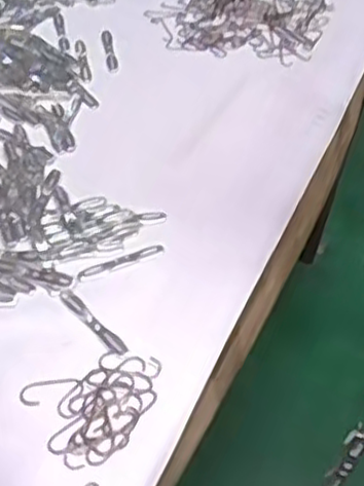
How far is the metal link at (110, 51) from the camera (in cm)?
75.6
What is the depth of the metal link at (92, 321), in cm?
52.1
